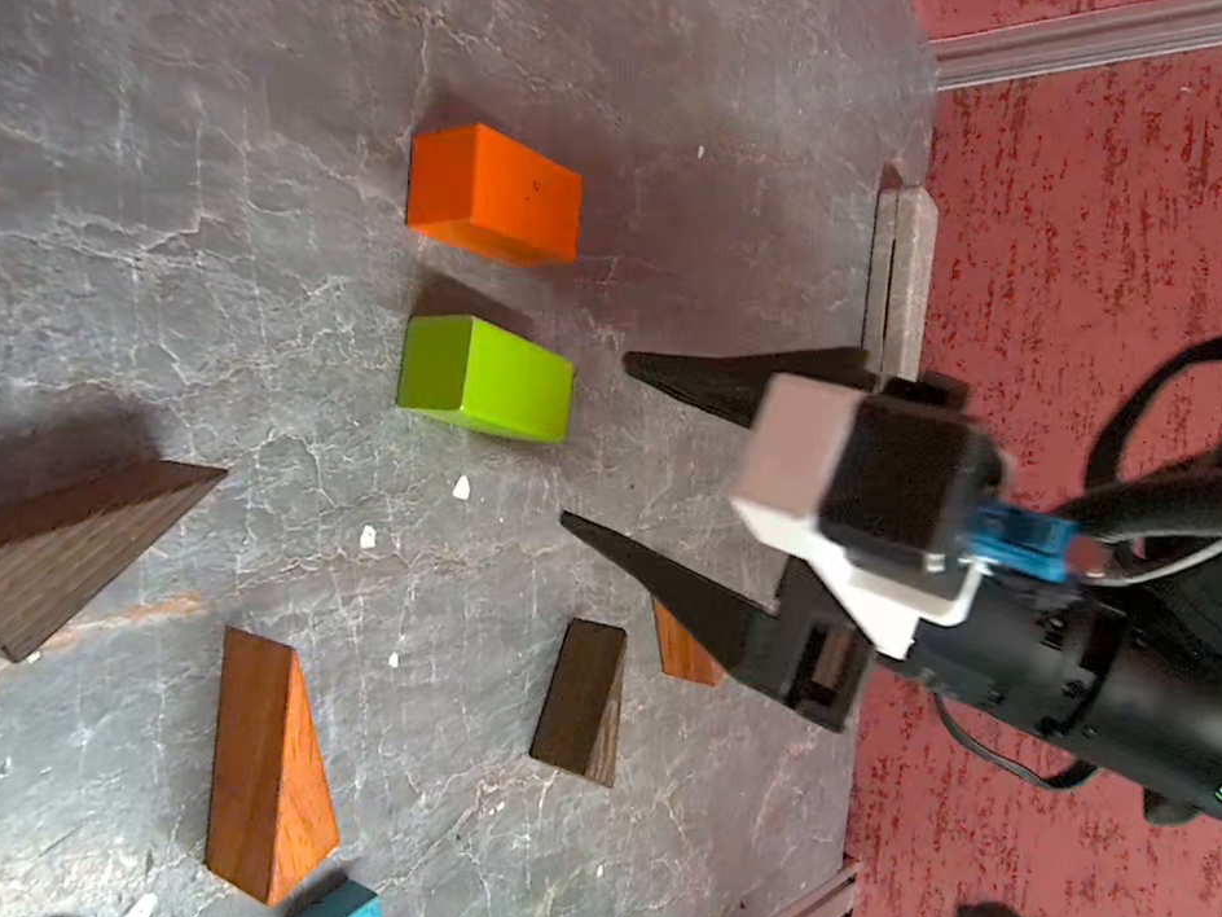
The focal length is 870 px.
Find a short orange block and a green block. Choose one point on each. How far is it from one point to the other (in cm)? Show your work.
Short orange block: pixel (493, 197), depth ≈ 28.2 cm
Green block: pixel (484, 381), depth ≈ 28.5 cm
Offset in the image plane ≈ 5.5 cm
Depth offset = 28.5 - 28.2 = 0.3 cm
Straight-line distance = √(offset in the image plane² + depth offset²) = √(5.5² + 0.3²) = 5.5 cm
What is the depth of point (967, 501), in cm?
17.2
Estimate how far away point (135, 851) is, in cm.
23.0
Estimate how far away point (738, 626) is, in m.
0.254
